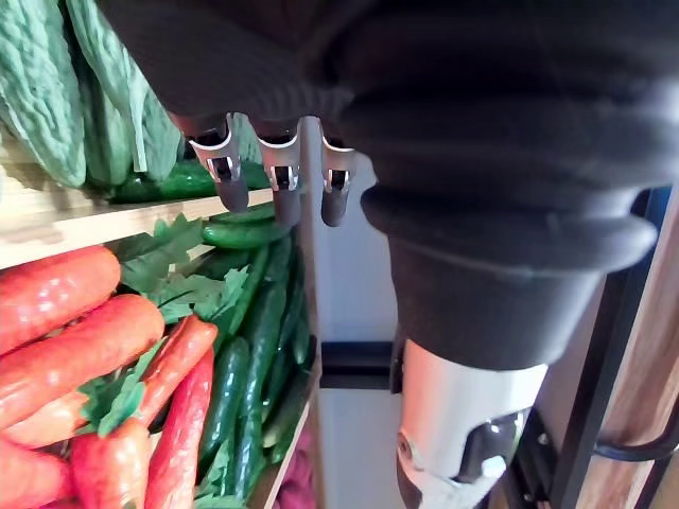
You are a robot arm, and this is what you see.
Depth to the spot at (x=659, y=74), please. approximately 1.5 inches
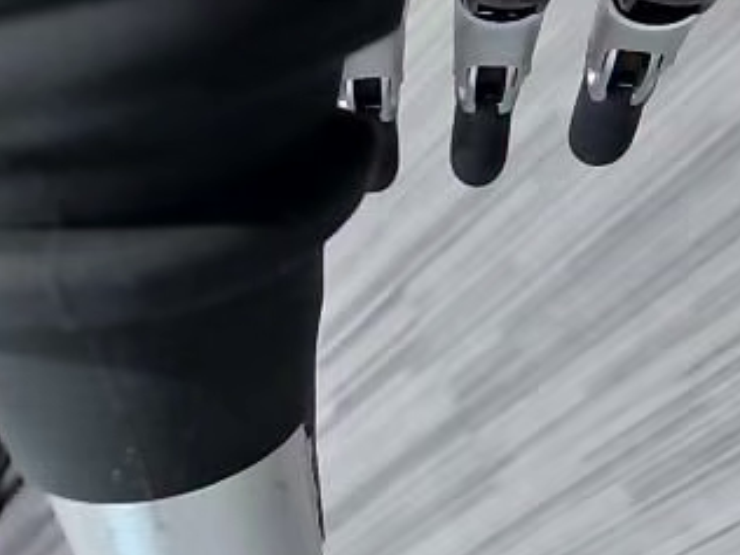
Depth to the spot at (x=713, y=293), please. approximately 25.9 inches
